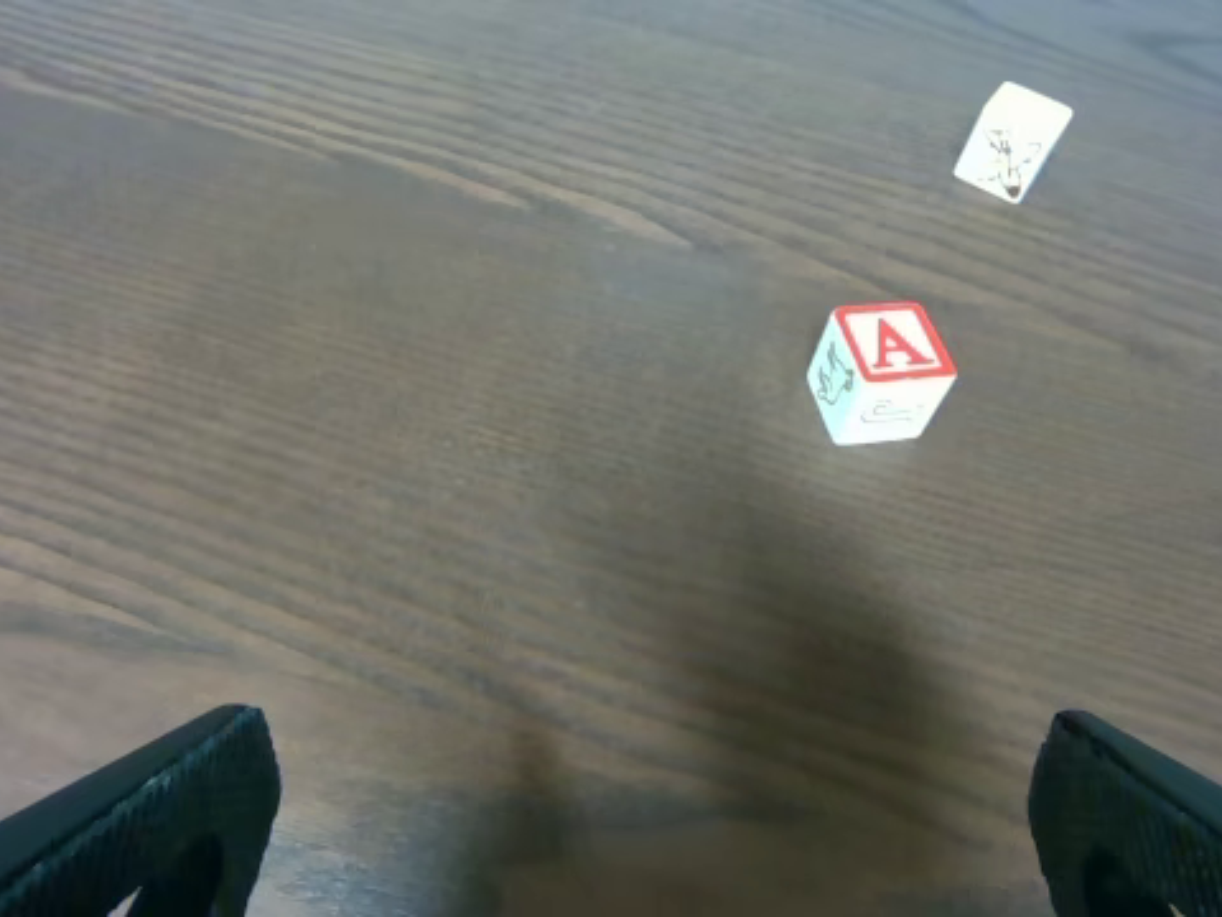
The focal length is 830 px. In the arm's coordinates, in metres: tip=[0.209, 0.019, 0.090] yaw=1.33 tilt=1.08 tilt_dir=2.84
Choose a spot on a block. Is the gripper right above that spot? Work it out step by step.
Block: at (882, 373)
Going straight down, the gripper lands at: (584, 890)
Error right in the picture ≈ 0.075 m
Error up in the picture ≈ 0.127 m
Picture right, in the arm's axes = (cos(yaw), sin(yaw)) = (cos(1.33), sin(1.33)) = (0.238, 0.971)
Picture up, in the arm's axes = (-sin(yaw), cos(yaw)) = (-0.971, 0.238)
Move = error right × picture right + error up × picture up = 0.075 × (0.238, 0.971) + 0.127 × (-0.971, 0.238) = (-0.105, 0.103) m
Goal = tip + move = (0.209, 0.019) + (-0.105, 0.103) = (0.104, 0.122) m
Distance to move = √((-0.105)² + 0.103²) = 0.147 m
Lined up (within 0.02 m)? 0.147 ≥ 0.02, so no
